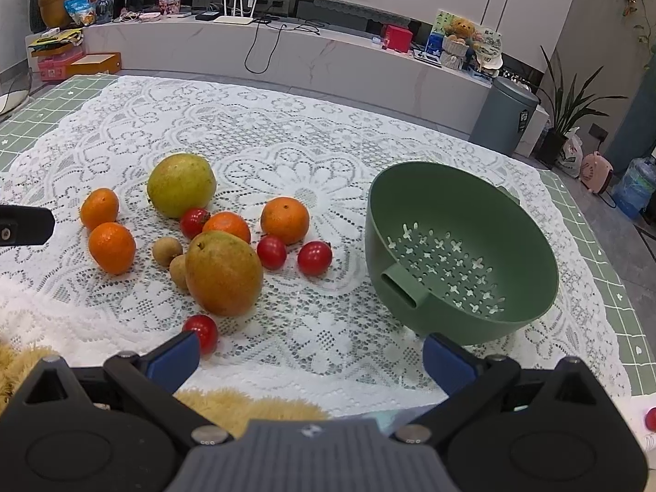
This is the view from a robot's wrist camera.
Q1. Suppose the large orange-green fruit at (223, 267) gets flicked horizontally so it leaves the picture as soon as possible. Does it go right or left?
A1. left

Q2. Is the pixel column number of the large orange-green fruit at (223, 267) higher than that of the image's centre column?
A2. no

Q3. Which side should I shove the green colander bowl at (460, 263) from, left or right, so it slides out of the frame across the more distant side edge?
A3. right

